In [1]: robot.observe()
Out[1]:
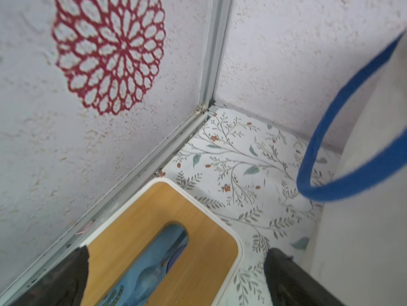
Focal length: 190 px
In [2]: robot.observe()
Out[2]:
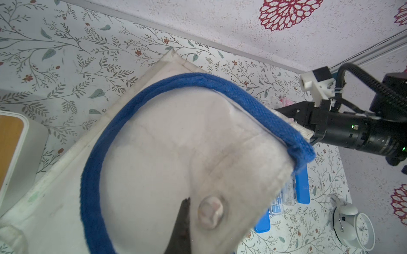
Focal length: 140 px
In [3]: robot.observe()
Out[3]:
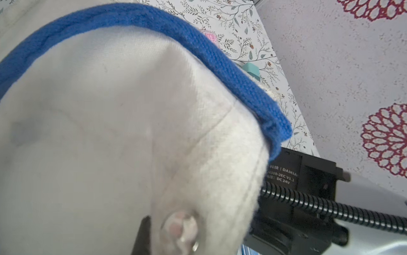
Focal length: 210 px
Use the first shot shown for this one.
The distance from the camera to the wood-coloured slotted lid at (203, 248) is 0.182 m.
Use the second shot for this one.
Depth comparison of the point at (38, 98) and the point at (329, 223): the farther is the point at (329, 223).
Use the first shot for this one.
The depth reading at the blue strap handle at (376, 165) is 0.127 m.
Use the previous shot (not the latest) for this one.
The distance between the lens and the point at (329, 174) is 0.571 m.
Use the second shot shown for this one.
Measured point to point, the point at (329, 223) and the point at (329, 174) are 0.154 m apart.
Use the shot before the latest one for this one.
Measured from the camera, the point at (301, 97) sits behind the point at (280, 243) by 0.189 m.
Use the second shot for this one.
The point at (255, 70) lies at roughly 0.522 m from the camera.
